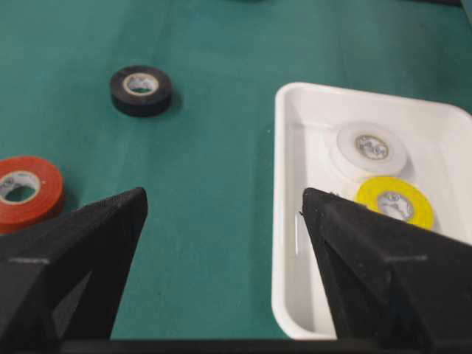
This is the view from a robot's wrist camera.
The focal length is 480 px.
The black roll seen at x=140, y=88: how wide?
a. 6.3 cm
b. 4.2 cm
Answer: a. 6.3 cm
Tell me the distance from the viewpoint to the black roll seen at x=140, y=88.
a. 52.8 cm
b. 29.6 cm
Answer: a. 52.8 cm
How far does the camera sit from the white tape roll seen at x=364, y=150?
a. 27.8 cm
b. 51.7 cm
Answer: b. 51.7 cm
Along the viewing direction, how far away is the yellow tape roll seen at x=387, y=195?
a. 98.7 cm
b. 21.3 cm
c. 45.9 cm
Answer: c. 45.9 cm
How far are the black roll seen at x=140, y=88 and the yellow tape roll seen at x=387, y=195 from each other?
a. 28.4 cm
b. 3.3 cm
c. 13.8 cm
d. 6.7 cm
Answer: a. 28.4 cm
